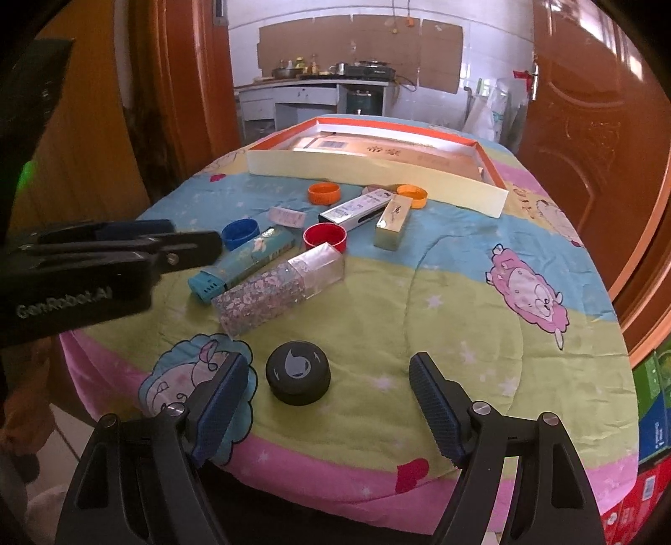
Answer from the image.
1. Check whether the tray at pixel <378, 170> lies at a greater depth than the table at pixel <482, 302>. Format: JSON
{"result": true}
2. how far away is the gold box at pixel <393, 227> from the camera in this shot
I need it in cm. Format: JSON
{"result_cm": 17.7}
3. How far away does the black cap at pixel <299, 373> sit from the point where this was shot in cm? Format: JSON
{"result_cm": 10.9}
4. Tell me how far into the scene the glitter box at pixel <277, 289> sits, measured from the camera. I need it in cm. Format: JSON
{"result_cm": 13.7}
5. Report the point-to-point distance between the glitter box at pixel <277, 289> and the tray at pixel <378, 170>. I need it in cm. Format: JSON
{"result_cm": 17.5}
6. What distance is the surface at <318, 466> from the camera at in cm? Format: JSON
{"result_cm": 9.0}
